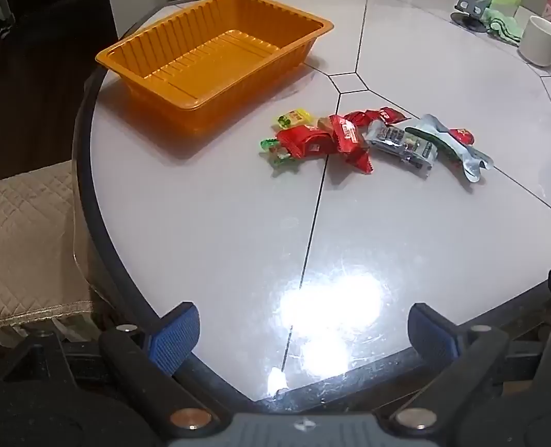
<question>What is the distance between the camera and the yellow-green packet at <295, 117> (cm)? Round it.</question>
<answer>It's about 46 centimeters away.</answer>
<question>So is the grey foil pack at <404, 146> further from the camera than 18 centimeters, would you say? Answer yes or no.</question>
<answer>Yes.</answer>
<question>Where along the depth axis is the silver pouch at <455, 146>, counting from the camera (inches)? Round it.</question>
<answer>17 inches or so.</answer>
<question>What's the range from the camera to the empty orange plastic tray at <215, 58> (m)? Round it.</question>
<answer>Somewhere near 0.55 meters.</answer>
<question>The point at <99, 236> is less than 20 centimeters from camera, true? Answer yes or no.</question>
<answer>No.</answer>
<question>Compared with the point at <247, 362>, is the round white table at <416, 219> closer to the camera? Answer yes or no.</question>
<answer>No.</answer>
